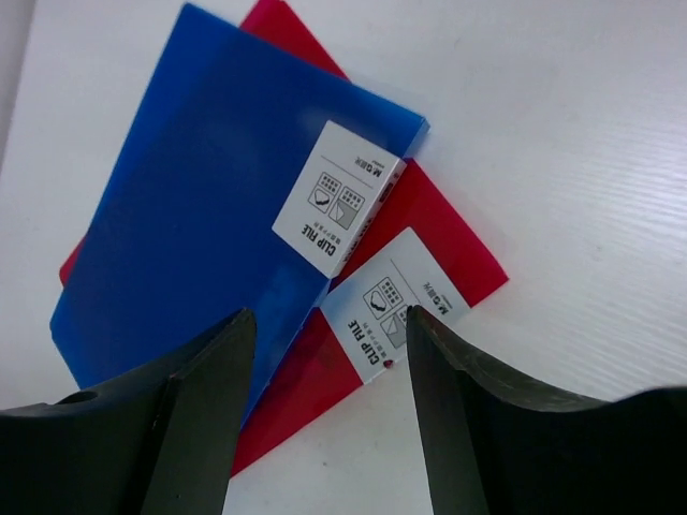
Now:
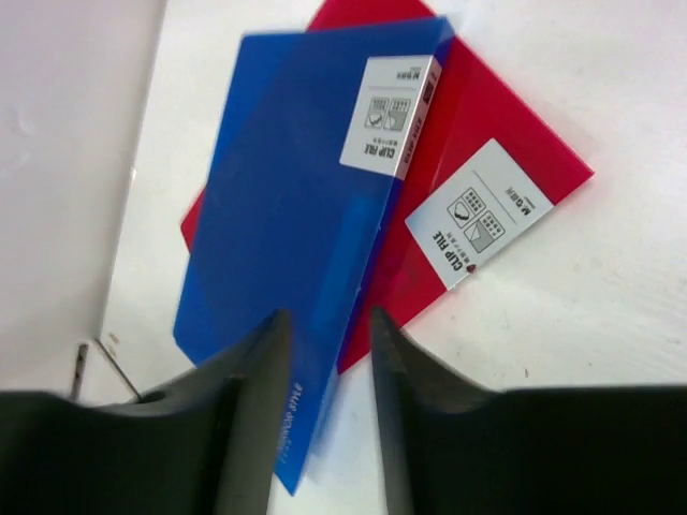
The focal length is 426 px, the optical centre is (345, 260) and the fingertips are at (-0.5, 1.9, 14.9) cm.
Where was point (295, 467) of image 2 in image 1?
out of view
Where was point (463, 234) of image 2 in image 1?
[379, 326]
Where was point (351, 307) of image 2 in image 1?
[259, 393]
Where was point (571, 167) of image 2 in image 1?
[489, 271]
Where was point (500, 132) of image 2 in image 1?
[420, 224]
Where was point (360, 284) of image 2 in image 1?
[271, 373]
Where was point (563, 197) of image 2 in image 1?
[479, 301]
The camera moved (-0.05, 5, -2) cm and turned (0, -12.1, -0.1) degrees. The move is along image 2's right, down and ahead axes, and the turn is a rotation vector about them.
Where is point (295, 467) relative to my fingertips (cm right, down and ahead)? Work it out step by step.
In image 1: out of view, so can't triangulate
Depth: about 29.1 cm
Right of the camera: about -3.4 cm
Down from the camera: about 14.3 cm
From the fingertips = (right, down, depth) - fingertips = (-3.4, 14.3, 29.1) - (-0.5, 1.9, 14.9) = (-2.9, 12.4, 14.2) cm
Between the fingers? no
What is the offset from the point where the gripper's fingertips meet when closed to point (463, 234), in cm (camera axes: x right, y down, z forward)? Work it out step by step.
In image 1: (379, 326)
Lens distortion: small
Without the rotation = (379, 326) rotated by (0, 12.1, 0.1) degrees = (472, 329)
Disparity in y = 329 - 234 = 95 px
Pixels from centre = 329 - 260 = 69 px
Depth = (focal length * move down - pixels from centre * move ahead) / disparity = (426 * 5 - 69 * (-2)) / 95 = (2130 - (-138)) / 95 = 2268 / 95 = 23.9 cm
Right of the camera = (x - centre x) * depth / focal length = (463 - 345) * 23.9 / 426 = 6.6 cm
Down from the camera = (y - centre y) * depth / focal length = (234 - 260) * 23.9 / 426 = -1.5 cm
From the fingertips = (right, down, depth) - fingertips = (6.6, -1.5, 23.9) - (-0.5, 1.9, 14.9) = (7.1, -3.4, 9.0) cm
Between the fingers? no
